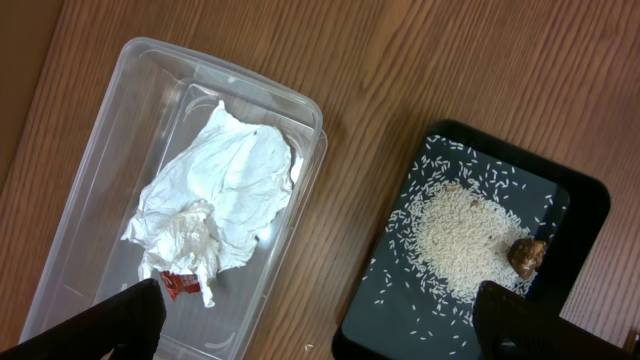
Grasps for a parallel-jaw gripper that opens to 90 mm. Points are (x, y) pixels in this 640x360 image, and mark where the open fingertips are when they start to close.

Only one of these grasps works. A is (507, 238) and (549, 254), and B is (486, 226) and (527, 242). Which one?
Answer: A

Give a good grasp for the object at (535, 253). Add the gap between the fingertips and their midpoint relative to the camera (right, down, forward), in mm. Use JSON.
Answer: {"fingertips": [[505, 247], [542, 265]], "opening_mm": 42, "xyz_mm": [220, 83, 343]}

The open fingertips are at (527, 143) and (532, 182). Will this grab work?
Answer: Yes

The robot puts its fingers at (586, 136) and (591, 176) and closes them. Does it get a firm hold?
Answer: No

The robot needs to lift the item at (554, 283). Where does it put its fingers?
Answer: [[515, 185], [562, 150]]

